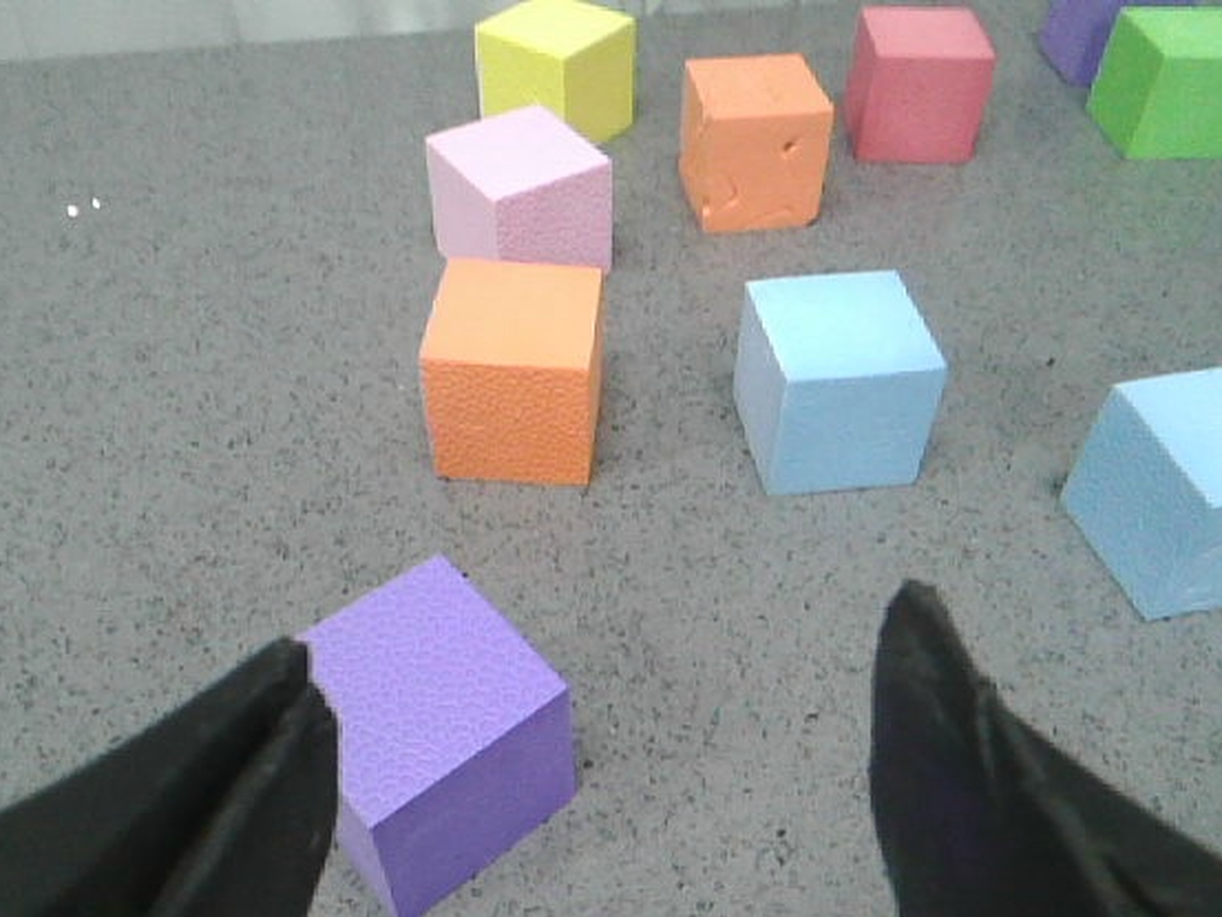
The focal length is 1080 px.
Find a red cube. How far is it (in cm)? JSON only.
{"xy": [922, 67], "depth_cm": 54.8}
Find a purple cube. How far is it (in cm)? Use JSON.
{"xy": [456, 717], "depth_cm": 27.2}
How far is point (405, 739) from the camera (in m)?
0.268
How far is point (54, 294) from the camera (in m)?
0.487
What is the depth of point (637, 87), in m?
0.642
